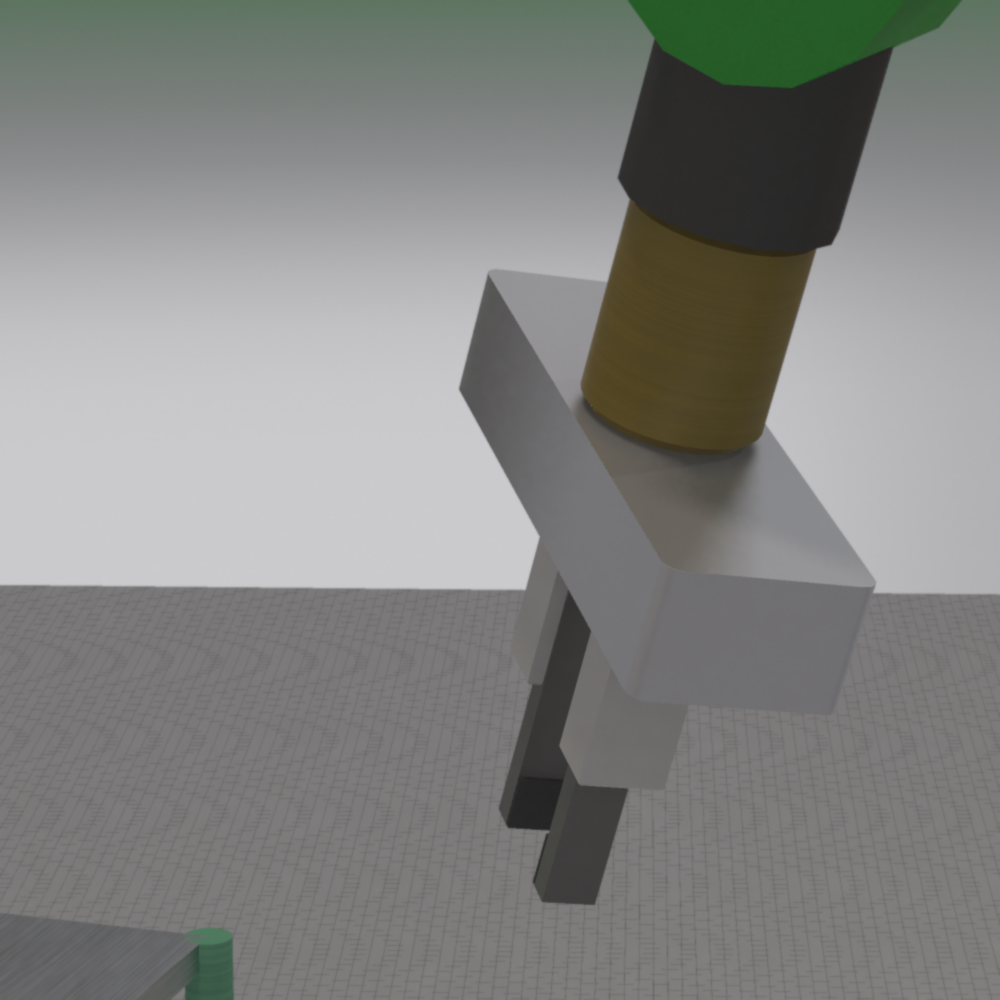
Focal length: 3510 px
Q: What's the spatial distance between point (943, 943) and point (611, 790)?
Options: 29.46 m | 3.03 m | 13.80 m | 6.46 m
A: 3.03 m
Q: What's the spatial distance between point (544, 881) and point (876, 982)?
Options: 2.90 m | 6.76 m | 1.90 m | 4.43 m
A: 2.90 m
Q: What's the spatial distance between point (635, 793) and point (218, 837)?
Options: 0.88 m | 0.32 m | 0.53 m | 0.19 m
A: 0.53 m
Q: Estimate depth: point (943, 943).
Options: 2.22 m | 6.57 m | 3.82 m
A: 3.82 m
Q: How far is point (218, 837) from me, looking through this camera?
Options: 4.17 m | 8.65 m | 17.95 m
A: 4.17 m
